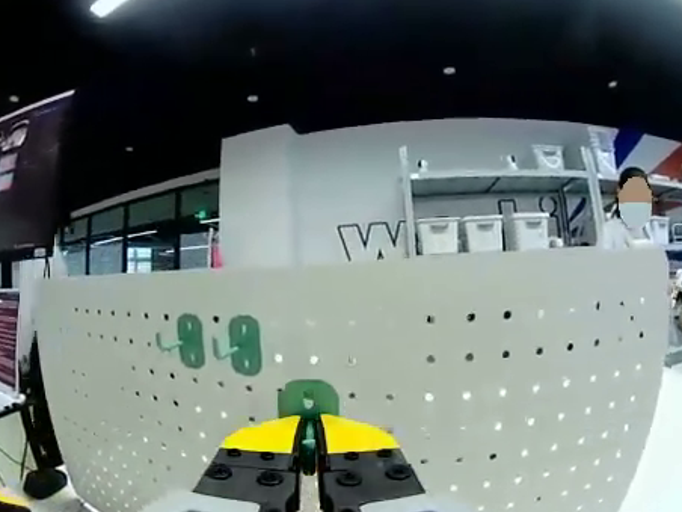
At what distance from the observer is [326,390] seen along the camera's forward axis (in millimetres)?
121

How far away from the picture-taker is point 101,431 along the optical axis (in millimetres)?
248

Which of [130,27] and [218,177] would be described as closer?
[130,27]

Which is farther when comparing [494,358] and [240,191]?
[240,191]

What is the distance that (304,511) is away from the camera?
19.8cm

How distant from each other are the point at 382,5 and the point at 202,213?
2.89 meters

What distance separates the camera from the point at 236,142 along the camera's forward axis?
285.9 centimetres

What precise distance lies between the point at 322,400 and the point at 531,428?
0.17 meters

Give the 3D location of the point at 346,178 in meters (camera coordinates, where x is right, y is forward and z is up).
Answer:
(0.056, 2.836, 0.694)

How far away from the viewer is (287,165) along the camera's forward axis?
2748mm

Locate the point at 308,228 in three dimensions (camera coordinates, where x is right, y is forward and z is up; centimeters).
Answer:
(-28.8, 285.4, 24.4)

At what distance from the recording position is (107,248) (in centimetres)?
375.8

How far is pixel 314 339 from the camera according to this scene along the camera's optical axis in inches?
8.16

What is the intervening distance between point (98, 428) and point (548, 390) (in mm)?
443

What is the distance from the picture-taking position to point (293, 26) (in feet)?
5.63

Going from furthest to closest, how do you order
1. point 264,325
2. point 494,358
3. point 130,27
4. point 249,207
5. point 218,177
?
point 218,177 → point 249,207 → point 130,27 → point 264,325 → point 494,358

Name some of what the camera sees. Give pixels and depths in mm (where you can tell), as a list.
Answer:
- white wall [316, 198]: 2872 mm
- hanging screen [2, 180]

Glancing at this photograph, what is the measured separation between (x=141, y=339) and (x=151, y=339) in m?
0.01
